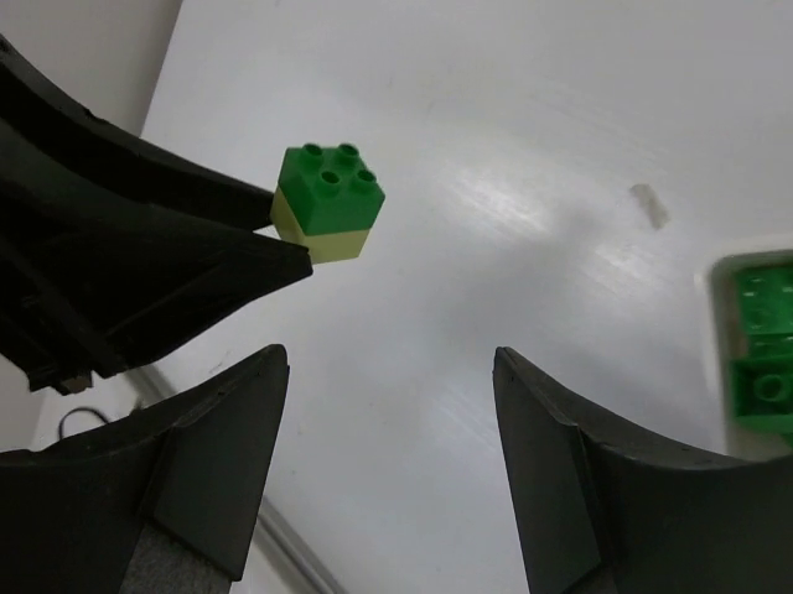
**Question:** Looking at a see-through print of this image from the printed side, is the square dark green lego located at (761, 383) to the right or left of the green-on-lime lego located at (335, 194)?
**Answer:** right

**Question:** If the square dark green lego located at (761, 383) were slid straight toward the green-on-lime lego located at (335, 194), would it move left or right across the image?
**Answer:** left

